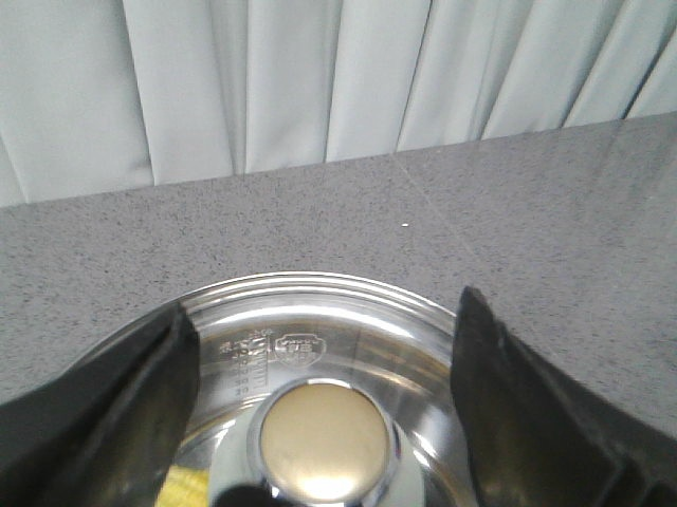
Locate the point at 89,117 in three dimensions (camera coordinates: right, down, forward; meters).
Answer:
(-0.220, -0.099, 0.460)

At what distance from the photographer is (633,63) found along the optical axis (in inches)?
27.30

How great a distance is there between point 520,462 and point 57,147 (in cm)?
49.0

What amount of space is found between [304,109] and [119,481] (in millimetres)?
498

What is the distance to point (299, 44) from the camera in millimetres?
495

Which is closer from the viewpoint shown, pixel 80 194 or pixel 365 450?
pixel 365 450

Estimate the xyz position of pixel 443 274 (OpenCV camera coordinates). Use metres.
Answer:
(0.097, 0.041, 0.483)

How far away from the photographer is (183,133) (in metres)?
0.504

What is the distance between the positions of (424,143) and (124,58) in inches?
14.08

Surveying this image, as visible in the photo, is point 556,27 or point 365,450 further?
point 556,27

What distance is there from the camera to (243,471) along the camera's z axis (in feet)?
0.515

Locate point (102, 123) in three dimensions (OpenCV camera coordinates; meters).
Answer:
(-0.213, -0.096, 0.468)

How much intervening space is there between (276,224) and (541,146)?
38.5cm

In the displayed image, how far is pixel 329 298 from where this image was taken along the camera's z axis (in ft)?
0.893

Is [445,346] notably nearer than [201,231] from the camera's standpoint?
Yes

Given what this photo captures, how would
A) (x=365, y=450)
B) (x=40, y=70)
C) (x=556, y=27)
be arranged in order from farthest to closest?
(x=556, y=27), (x=40, y=70), (x=365, y=450)

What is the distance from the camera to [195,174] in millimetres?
544

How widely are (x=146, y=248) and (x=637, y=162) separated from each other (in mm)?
606

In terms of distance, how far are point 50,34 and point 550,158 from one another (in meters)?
0.560

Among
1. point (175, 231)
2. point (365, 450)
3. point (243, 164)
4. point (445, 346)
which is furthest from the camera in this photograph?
point (243, 164)

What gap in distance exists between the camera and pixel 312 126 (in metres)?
0.568

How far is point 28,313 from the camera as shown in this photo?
1.332 feet

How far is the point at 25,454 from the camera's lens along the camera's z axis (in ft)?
0.200
